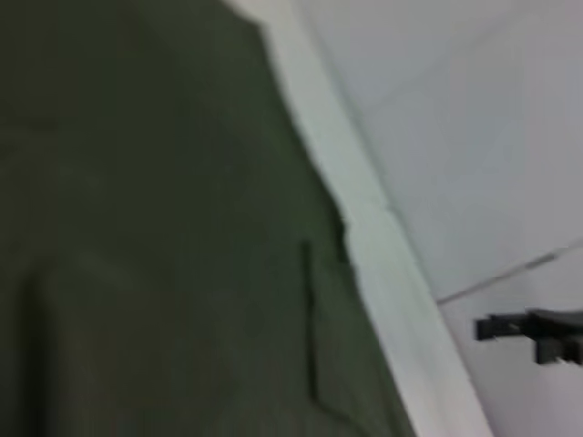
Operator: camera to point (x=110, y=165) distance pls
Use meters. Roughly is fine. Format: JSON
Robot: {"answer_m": 0.35}
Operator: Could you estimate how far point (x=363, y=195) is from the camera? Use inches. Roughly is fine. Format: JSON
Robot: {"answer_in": 33}
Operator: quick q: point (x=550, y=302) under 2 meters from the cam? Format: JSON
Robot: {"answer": true}
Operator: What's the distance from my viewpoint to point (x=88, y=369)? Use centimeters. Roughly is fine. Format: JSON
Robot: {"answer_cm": 26}
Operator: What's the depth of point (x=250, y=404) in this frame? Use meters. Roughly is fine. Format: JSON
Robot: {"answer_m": 0.36}
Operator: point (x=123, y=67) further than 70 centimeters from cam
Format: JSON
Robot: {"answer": false}
